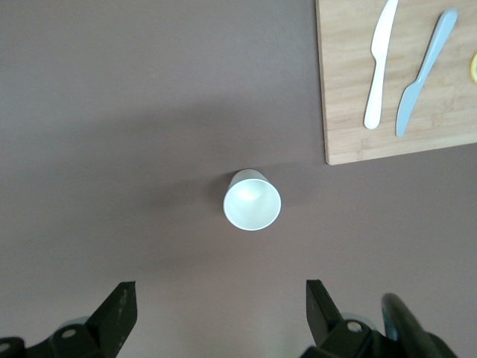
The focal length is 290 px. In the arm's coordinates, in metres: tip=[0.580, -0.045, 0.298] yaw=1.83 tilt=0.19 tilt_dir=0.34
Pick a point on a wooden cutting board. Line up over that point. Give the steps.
Wooden cutting board: at (443, 121)
Going straight down, the gripper lands at: (227, 159)
Gap right in the picture ≈ 0.325 m
Gap up in the picture ≈ 0.059 m
Picture right, in the arm's axes = (cos(yaw), sin(yaw)) = (cos(1.83), sin(1.83)) = (-0.256, 0.967)
Picture up, in the arm's axes = (-sin(yaw), cos(yaw)) = (-0.967, -0.256)
Move = gap right · picture right + gap up · picture up = 0.325 · (-0.256, 0.967) + 0.059 · (-0.967, -0.256) = (-0.140, 0.299) m
Goal = tip + move = (0.580, -0.045) + (-0.140, 0.299) = (0.440, 0.254) m
Distance to move = √((-0.140)² + 0.299²) = 0.330 m
Already lined up (within 0.02 m)? 0.330 ≥ 0.02, so no
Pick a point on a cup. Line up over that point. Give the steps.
Cup: at (252, 201)
Going straight down, the gripper lands at: (227, 159)
Gap right in the picture ≈ 0.038 m
Gap up in the picture ≈ -0.068 m
Picture right, in the arm's axes = (cos(yaw), sin(yaw)) = (cos(1.83), sin(1.83)) = (-0.256, 0.967)
Picture up, in the arm's axes = (-sin(yaw), cos(yaw)) = (-0.967, -0.256)
Move = gap right · picture right + gap up · picture up = 0.038 · (-0.256, 0.967) + (-0.068) · (-0.967, -0.256) = (0.056, 0.054) m
Goal = tip + move = (0.580, -0.045) + (0.056, 0.054) = (0.636, 0.009) m
Distance to move = √(0.056² + 0.054²) = 0.078 m
Already lined up (within 0.02 m)? 0.078 ≥ 0.02, so no
